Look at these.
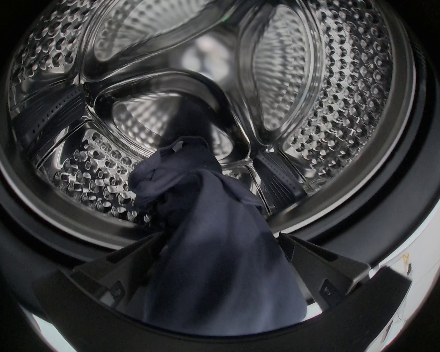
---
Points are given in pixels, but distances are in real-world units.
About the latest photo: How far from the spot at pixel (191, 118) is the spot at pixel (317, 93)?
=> 11.3 in.
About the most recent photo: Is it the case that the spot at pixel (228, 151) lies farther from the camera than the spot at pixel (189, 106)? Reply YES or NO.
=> YES.
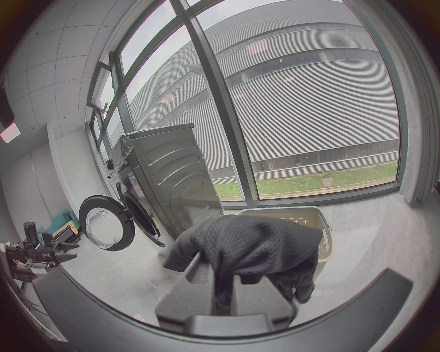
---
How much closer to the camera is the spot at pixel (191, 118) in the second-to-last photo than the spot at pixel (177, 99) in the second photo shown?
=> 30.5 in.
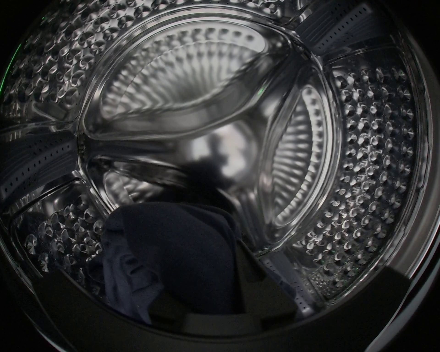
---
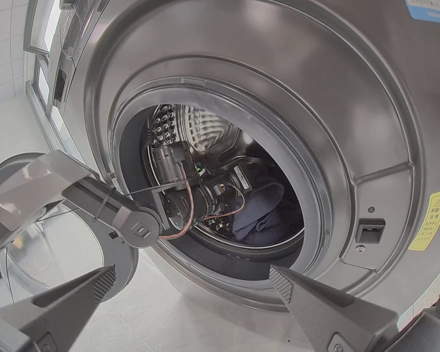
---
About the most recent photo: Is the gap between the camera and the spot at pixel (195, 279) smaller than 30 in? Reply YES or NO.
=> YES.
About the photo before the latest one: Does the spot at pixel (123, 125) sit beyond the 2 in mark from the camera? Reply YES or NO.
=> YES.
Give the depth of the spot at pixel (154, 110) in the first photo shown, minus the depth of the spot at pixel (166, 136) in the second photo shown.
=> -11.3 in.
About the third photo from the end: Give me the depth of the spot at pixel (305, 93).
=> 24.1 in.
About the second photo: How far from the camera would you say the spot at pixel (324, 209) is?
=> 29.0 in.
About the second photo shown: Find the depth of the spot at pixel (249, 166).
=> 38.7 in.
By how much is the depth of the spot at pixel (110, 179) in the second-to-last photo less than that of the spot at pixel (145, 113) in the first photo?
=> 1.4 in.
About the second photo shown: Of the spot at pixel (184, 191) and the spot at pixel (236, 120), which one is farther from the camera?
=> The spot at pixel (236, 120).
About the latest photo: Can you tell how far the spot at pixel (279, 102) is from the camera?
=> 4.0 in.
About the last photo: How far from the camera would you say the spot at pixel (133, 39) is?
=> 4.4 in.
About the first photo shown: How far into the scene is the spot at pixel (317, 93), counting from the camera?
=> 7.2 in.
